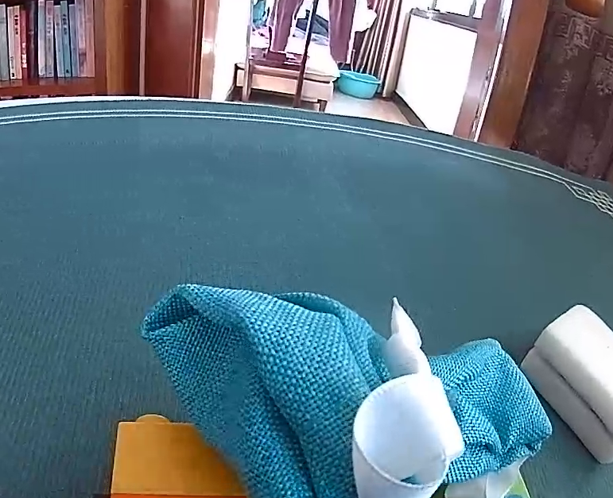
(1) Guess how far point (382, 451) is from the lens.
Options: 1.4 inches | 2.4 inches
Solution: 2.4 inches
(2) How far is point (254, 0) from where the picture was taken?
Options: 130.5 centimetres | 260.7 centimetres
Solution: 260.7 centimetres
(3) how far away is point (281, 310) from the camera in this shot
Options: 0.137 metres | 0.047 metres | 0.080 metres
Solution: 0.080 metres
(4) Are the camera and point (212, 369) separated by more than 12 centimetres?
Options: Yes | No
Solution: No
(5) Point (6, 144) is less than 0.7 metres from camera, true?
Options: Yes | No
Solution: Yes
